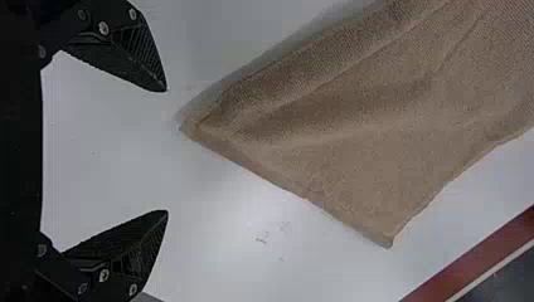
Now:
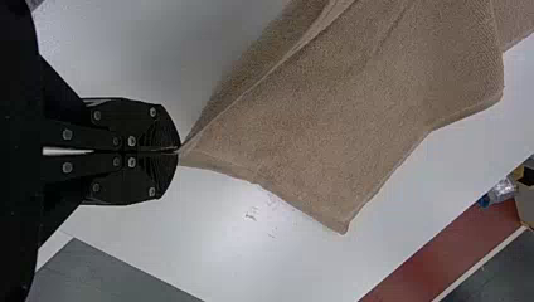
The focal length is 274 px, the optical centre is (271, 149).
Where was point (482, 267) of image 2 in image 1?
[495, 274]
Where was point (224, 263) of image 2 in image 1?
[231, 286]
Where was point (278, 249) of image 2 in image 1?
[289, 272]
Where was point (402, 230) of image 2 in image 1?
[422, 253]
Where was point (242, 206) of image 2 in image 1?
[252, 230]
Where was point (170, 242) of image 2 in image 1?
[174, 265]
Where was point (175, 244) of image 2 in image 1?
[180, 268]
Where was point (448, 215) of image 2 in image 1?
[473, 238]
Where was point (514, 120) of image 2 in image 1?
out of view
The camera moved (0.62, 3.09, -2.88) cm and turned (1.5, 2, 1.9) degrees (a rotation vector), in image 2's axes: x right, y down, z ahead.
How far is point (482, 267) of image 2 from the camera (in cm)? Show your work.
Same point in image 1: (495, 274)
Lens distortion: small
With the camera's turn undone = (495, 274) rotated by (-1.5, -2, -1.9) degrees = (486, 272)
Disparity in y = 272 - 267 = 5 px, too small to triangulate
Estimated depth ≈ 250.3 cm
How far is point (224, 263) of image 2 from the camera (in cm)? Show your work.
Same point in image 1: (231, 286)
Lens distortion: small
With the camera's turn undone = (231, 286) rotated by (-1.5, -2, -1.9) degrees = (225, 297)
Disparity in y = 297 - 263 = 34 px
Pixels from centre = 297 - 149 = 148 px
Depth = (focal length * move down - pixels from centre * move ahead) / disparity = (274 * 3.09 - 148 * (-2.88)) / 34 = (846.66 - (-426.24)) / 34 = 1272.9 / 34 = 37.4 cm
